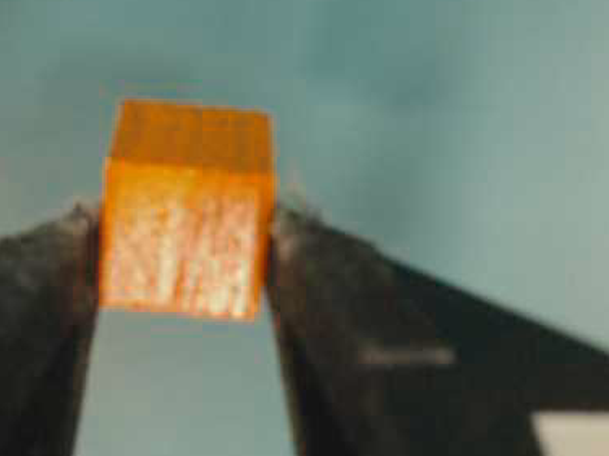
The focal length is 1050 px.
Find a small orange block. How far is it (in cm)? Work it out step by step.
Location: (190, 170)
Opposite edges: (104, 200), (270, 218)
Apparent size = sqrt((270 - 104)**2 + (218 - 200)**2) = 167 px
Actual size ~ 2.3 cm
Depth = focal length * actual size / apparent size = 1050 * 2.3 / 167 = 14.5 cm
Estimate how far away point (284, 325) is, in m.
0.14
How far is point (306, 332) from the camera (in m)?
0.12
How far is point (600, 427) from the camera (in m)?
0.08
